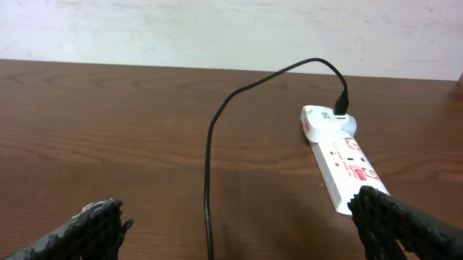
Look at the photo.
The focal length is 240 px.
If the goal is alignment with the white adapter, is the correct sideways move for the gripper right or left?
Right
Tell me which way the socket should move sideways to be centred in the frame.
Left
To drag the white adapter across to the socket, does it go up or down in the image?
Down
